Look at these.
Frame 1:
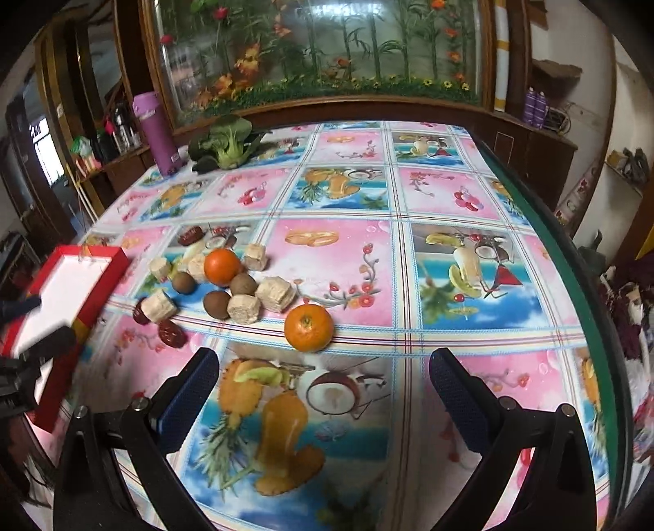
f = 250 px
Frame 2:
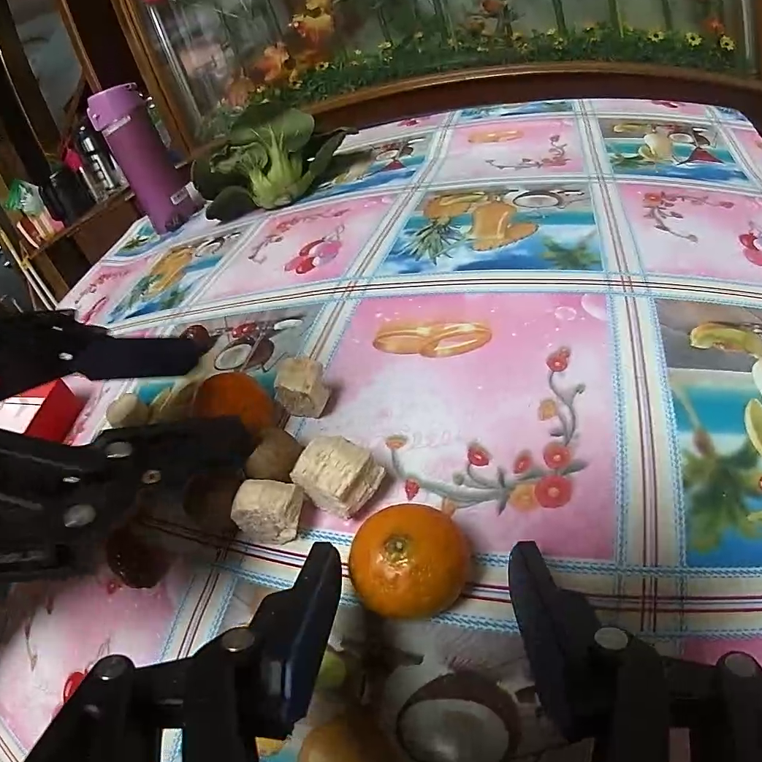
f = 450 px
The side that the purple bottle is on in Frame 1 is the left.
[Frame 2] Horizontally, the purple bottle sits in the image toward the left.
